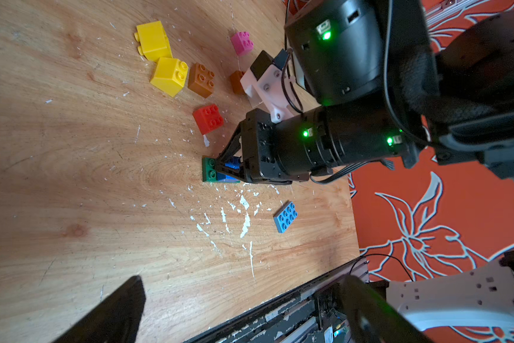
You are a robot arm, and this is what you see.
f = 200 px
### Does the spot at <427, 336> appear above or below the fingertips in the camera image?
Below.

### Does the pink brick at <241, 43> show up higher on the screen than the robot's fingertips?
Yes.

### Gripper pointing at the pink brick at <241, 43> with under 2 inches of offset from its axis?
No.

